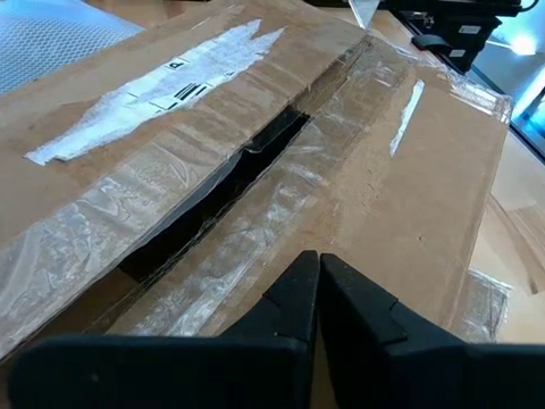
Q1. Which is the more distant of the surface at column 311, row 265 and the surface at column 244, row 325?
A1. the surface at column 311, row 265

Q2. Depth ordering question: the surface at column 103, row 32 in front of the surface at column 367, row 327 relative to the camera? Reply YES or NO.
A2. NO

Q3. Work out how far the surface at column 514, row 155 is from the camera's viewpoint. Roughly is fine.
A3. 36 cm

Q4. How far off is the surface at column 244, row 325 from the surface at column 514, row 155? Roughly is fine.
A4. 40 cm

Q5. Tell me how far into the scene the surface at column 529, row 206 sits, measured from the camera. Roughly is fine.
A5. 32 cm

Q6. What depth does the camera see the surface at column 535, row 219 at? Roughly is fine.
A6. 31 cm

